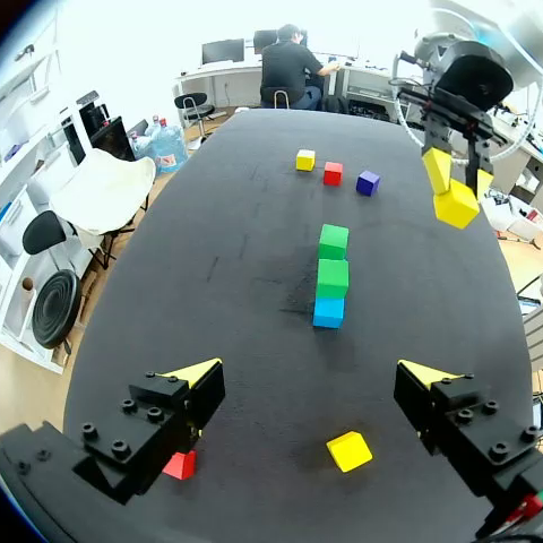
- If the robot picked up the purple cube located at 369,181 and carried it over to the yellow cube located at 348,449, would it move up or down in the image?
- Down
- Ignoring horizontal offset, is the solid red cube located at 334,169 down or up from the yellow cube located at 348,449 in the frame?
- Up
- What should the robot do to move the green cube located at 332,270 to where the solid red cube located at 334,169 is? Give the distances along the camera's left/right, up/down and forward/back. Roughly is fine.
- Right by 2 cm, up by 18 cm, forward by 15 cm
- Can you tell whether the yellow cube located at 348,449 is farther from the camera or closer to it than the solid red cube located at 334,169?
- Closer
- Is the 4.5 cm opening of the gripper too small for the green cube located at 332,270? True or false?
- False
- Thinking about the purple cube located at 369,181, would the yellow cube located at 348,449 need to go farther away from the camera or closer to the camera to end up in the same spot?
- Farther
